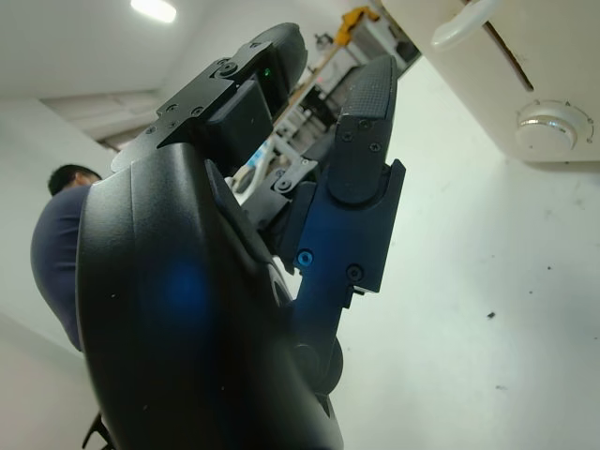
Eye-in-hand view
the lever distance from lens (m) = 0.13
knob pixel = column 549, row 127
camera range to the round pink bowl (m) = Not visible
